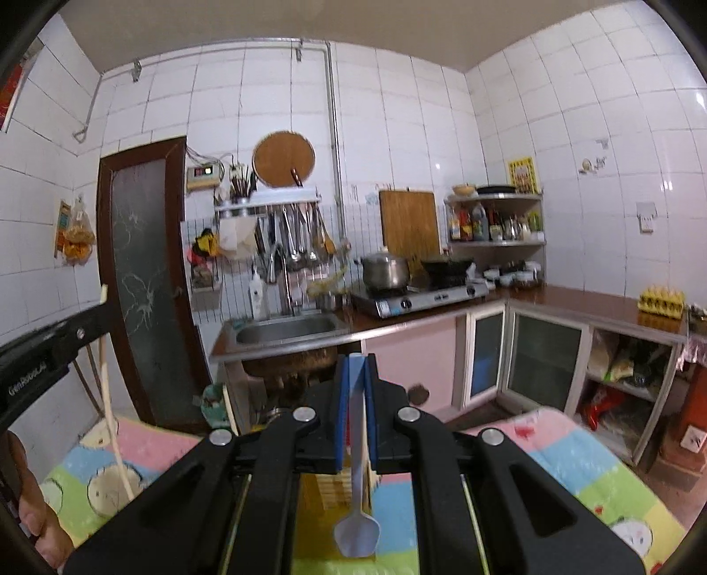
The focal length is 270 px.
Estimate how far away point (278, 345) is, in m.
1.00
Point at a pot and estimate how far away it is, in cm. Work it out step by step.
Position in the image: (386, 270)
Endpoints: (363, 272), (408, 265)
Span in pixels = sqrt((408 - 363)**2 + (272 - 265)**2) = 46 px
True span ~ 22.6 cm
Depth = focal length * true span / span in pixels = 270 * 22.6 / 46 = 132.7 cm
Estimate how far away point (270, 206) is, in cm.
138.6
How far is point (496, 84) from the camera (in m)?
1.56
